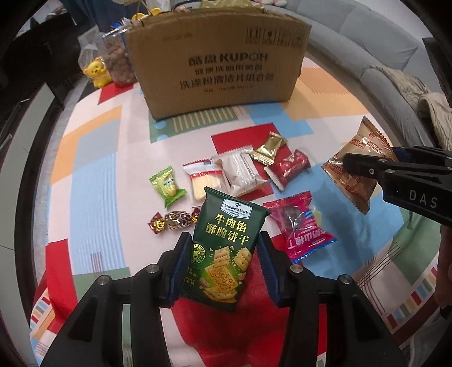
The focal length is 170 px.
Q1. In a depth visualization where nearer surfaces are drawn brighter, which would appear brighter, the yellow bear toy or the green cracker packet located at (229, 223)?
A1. the green cracker packet

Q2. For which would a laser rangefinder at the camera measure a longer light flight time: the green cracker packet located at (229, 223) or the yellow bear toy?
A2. the yellow bear toy

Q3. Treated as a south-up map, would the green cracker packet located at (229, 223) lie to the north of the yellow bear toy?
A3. yes

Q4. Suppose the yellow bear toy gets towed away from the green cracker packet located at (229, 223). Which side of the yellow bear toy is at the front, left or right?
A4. left

